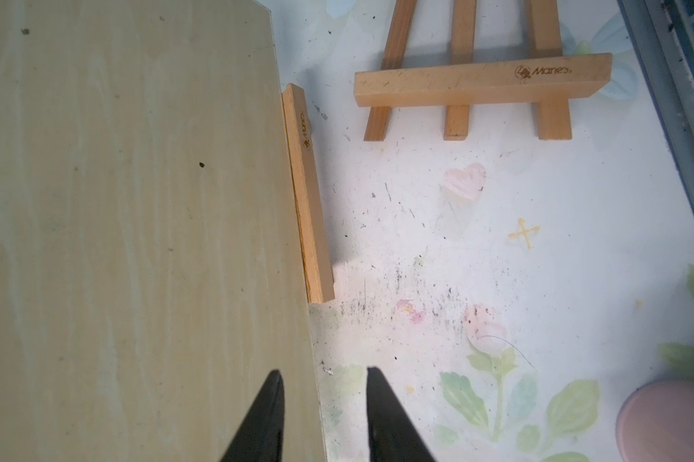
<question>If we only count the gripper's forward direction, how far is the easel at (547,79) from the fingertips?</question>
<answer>about 0.185 m</answer>
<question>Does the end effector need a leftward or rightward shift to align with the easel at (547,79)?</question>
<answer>right</answer>
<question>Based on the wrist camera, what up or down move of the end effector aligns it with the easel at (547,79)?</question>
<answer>up: 0.081 m</answer>
